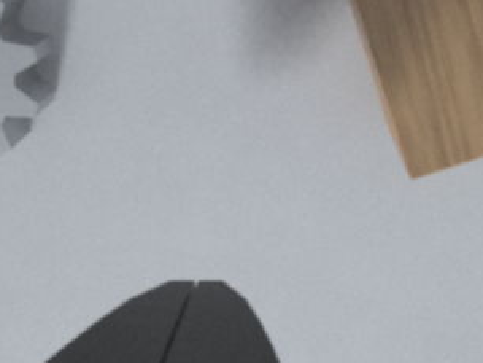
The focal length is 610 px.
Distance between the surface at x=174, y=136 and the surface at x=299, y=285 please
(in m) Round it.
The straight-line distance between the surface at x=174, y=136 and the surface at x=299, y=285 is 0.05 m.
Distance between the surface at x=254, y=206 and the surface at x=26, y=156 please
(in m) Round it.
The straight-line distance between the surface at x=254, y=206 and the surface at x=26, y=156 is 0.06 m.
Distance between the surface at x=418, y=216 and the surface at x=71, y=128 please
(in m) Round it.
The straight-line distance between the surface at x=418, y=216 and the surface at x=71, y=128 is 0.09 m.
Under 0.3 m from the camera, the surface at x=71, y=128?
Yes.
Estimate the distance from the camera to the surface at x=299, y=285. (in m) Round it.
The distance between the lens and the surface at x=299, y=285 is 0.17 m.
